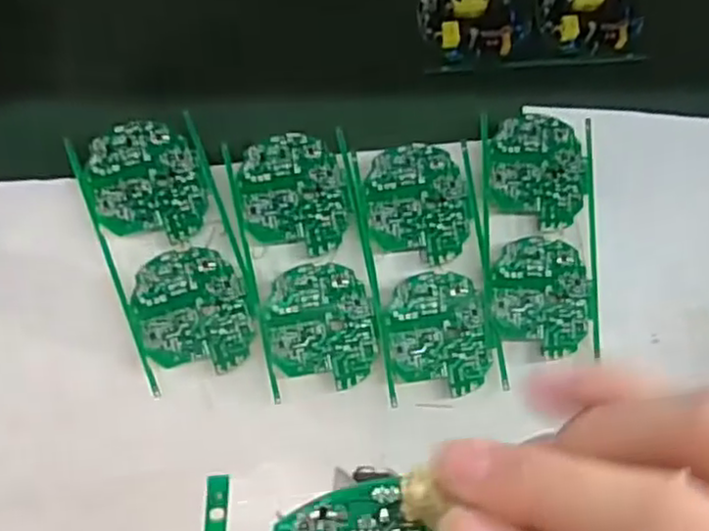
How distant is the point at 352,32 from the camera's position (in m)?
0.612

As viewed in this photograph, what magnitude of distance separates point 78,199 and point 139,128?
0.073 metres

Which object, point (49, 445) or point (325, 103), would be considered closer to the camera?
point (49, 445)

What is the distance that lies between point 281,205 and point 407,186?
10.1 centimetres

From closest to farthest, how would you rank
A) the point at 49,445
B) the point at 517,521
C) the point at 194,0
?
the point at 517,521 → the point at 49,445 → the point at 194,0

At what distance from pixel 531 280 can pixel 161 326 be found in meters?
0.289

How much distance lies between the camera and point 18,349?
0.538 meters

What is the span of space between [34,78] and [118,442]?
0.287 metres

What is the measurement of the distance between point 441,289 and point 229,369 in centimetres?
17.5

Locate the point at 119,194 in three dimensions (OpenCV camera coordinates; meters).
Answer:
(-0.174, -0.048, 0.556)

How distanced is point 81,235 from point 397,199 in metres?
0.240

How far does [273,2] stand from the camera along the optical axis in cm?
59.6

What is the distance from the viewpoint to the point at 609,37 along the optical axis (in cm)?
63.9

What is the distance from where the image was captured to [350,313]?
0.541m

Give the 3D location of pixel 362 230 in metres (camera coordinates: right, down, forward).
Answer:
(0.009, -0.023, 0.561)

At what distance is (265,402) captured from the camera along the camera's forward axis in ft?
1.719

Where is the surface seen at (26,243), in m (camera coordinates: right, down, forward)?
(-0.242, -0.010, 0.550)

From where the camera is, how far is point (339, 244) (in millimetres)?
562

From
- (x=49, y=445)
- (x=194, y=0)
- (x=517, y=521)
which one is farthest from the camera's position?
(x=194, y=0)

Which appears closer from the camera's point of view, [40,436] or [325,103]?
[40,436]

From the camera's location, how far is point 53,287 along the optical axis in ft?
1.788

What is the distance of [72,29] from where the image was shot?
1.923 feet
